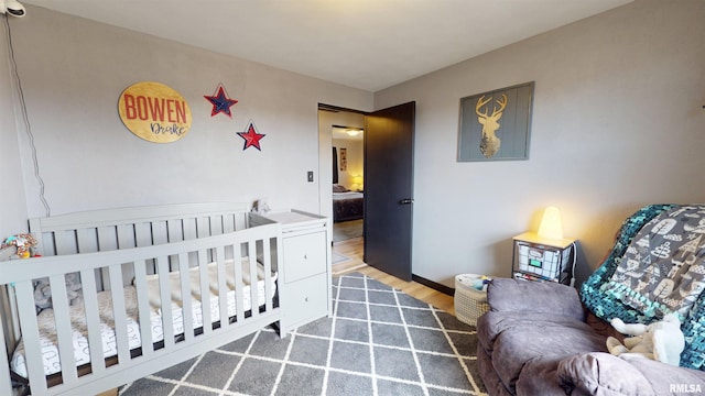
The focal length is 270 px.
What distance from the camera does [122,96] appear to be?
6.07 ft

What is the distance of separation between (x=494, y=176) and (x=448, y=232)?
2.28 feet

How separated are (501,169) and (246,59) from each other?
7.89 ft

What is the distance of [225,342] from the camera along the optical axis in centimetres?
169

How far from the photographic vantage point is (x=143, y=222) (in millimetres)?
1974

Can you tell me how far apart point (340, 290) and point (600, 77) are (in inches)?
103

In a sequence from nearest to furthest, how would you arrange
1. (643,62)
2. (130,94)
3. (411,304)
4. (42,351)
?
1. (42,351)
2. (643,62)
3. (130,94)
4. (411,304)

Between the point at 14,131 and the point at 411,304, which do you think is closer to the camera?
the point at 14,131

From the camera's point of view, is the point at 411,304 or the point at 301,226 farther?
the point at 411,304

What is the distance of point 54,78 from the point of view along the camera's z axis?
1662 mm

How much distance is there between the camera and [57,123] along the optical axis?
1684 millimetres

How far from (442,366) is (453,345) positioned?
245 mm

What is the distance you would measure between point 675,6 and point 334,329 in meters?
2.87

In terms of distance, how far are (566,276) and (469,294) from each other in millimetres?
652

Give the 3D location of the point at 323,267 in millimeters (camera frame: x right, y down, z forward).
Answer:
(-238, 571, 2168)

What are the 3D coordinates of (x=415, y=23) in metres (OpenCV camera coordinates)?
(0.42, -1.16, 1.77)

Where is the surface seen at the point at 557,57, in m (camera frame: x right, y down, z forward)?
(1.45, -0.99, 1.87)

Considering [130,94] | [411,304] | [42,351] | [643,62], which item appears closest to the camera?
[42,351]

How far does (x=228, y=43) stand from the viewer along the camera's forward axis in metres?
2.05

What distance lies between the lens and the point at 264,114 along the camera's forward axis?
2.49 m

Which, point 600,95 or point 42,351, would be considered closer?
point 42,351

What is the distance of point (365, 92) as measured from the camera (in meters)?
3.24

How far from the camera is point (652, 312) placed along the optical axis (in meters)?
1.22
